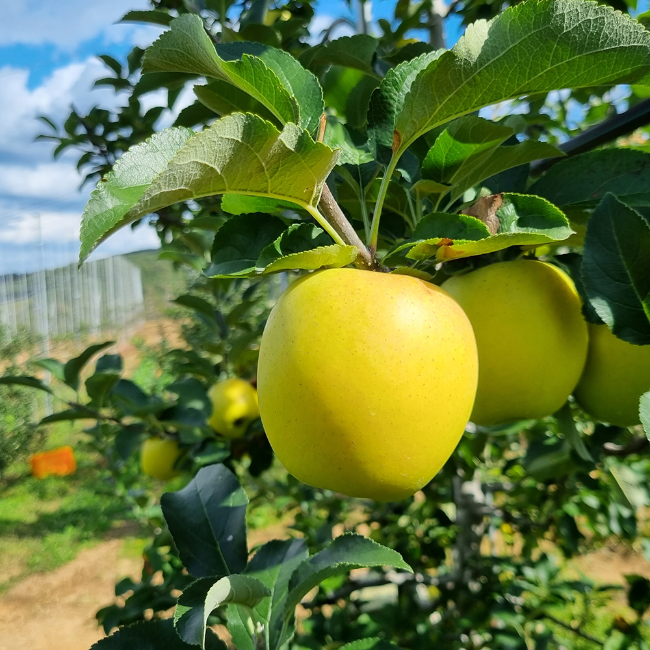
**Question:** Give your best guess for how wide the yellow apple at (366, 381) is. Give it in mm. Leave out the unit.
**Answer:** 79

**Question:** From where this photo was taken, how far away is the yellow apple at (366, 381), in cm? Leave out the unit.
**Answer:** 29

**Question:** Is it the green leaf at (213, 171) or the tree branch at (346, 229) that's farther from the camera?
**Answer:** tree branch

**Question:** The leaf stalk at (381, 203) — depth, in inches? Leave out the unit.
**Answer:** 13

